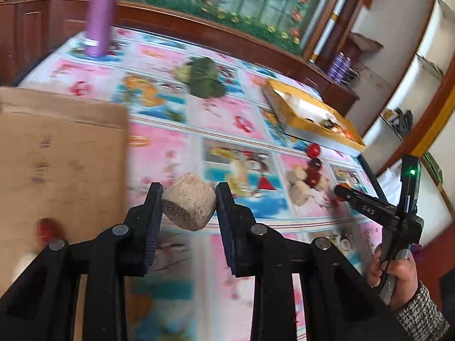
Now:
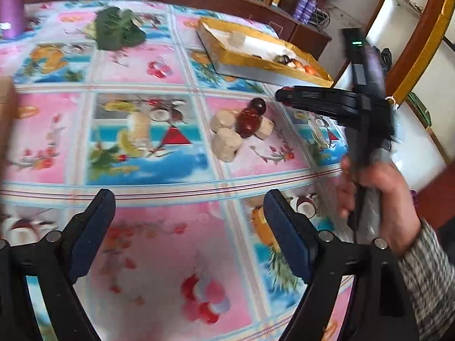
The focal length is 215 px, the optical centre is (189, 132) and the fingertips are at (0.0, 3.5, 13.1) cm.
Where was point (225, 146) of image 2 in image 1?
[301, 194]
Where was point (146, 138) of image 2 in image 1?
[246, 183]
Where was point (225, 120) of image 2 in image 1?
[299, 175]
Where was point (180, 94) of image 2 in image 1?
[263, 149]
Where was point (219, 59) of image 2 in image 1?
[287, 122]
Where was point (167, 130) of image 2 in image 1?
[260, 178]
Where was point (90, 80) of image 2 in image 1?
[192, 123]
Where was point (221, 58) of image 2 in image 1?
[290, 121]
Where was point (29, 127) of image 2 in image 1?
[143, 157]
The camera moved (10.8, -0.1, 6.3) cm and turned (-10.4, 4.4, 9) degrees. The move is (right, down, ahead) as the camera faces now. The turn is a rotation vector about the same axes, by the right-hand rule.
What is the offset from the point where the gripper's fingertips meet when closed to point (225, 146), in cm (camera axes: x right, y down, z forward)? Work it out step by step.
In image 1: (301, 194)
Lens distortion: too large to triangulate
Depth by eye ≈ 22.5 cm
Right of the camera = (x - centre x) × depth / focal length = (225 - 189) × 22.5 / 215 = 3.8 cm
Down from the camera = (y - centre y) × depth / focal length = (146 - 132) × 22.5 / 215 = 1.5 cm
Offset = (right, down, depth) - fingertips = (3.8, 1.5, 22.5) - (0.0, 3.5, 13.1) = (3.8, -2.0, 9.4) cm
Would the fingertips close on that exact spot? no
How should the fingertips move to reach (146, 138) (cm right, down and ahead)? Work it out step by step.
In image 1: (246, 183)
Lens distortion: small
Corrected for the turn = (246, 183) rotated by (10.4, -4.4, -9) degrees = (232, 135)
Disparity in x = 232 - 146 = 86 px
Pixels from centre = 232 - 189 = 43 px
Depth = (focal length × move right - pixels from centre × move ahead) / disparity = (215 × 10.8 - 43 × 6.3) / 86 = (2322 - 270.9) / 86 = 2051.1 / 86 = 23.8 cm
Right of the camera ≈ -4.9 cm
Down from the camera ≈ 0.8 cm
Offset = (right, down, depth) - fingertips = (-4.9, 0.8, 23.8) - (0.0, 3.5, 13.1) = (-4.9, -2.7, 10.7) cm
Would the fingertips close on that exact spot? no
